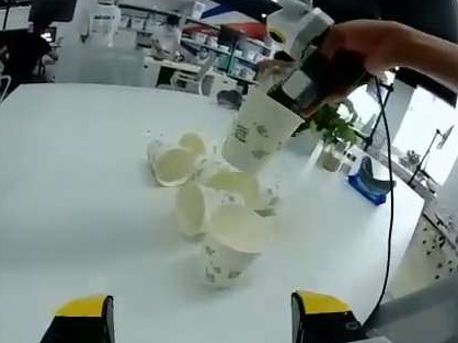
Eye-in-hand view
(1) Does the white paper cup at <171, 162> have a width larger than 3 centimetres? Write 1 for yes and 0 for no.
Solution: 1
